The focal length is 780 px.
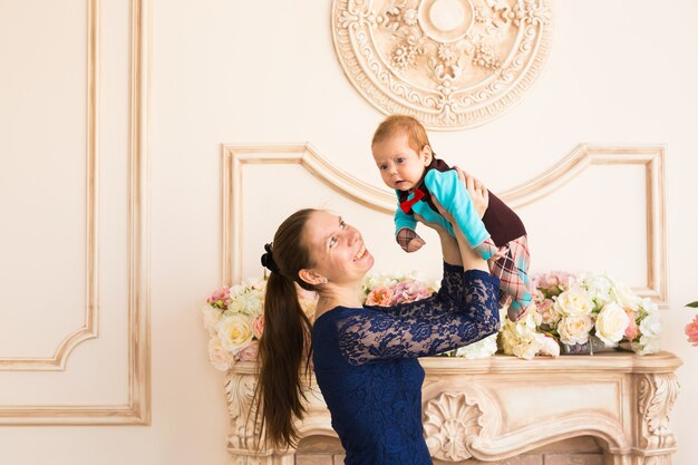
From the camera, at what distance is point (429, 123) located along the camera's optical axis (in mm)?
2988

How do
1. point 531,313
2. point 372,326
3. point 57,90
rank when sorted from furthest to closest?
point 57,90 → point 531,313 → point 372,326

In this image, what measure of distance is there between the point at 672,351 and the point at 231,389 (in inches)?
64.6

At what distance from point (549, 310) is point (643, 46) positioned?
1135mm

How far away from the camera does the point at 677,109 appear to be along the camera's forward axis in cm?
300

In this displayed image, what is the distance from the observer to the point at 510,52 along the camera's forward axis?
9.82 feet

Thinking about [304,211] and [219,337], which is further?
[219,337]

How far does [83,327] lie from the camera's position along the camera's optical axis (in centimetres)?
302

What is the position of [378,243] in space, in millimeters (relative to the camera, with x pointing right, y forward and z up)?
(112, 2979, -42)

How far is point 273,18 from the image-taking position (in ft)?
9.97

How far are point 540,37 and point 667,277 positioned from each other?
3.37 ft

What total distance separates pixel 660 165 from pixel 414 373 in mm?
1639

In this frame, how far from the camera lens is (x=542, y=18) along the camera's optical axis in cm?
298

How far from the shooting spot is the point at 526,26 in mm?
2992

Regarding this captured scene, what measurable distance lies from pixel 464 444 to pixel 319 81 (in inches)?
56.9

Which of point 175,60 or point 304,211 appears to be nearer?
point 304,211

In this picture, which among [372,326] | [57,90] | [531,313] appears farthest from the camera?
[57,90]

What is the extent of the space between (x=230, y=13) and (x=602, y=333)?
182cm

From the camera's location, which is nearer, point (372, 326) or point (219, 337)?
point (372, 326)

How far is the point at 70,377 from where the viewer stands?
3.02 meters

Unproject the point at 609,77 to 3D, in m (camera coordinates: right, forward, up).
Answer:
(1.00, 3.00, 0.59)

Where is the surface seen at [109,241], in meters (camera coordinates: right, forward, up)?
(-0.93, 3.03, -0.03)

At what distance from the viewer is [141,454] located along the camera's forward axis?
9.82ft
